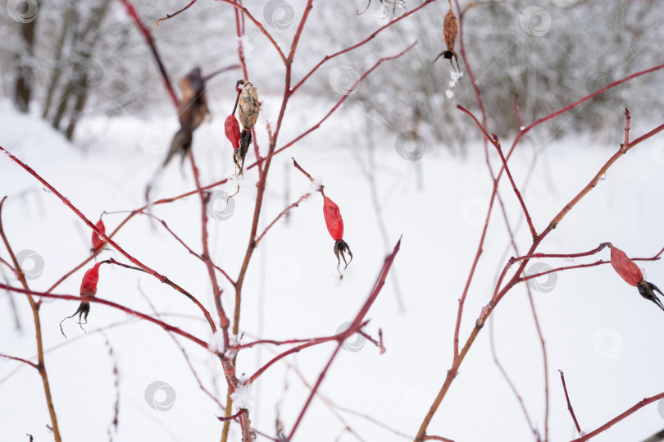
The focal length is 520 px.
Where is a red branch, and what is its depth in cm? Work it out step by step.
Location: (568, 402)
Edges: (559, 370), (579, 434)
Size in pixels = √((579 - 559)² + (434 - 370)²) = 67 px
Real size ≈ 3.2 cm
Depth = focal length · real size / size in pixels = 520 · 3.2 / 67 = 24.8 cm
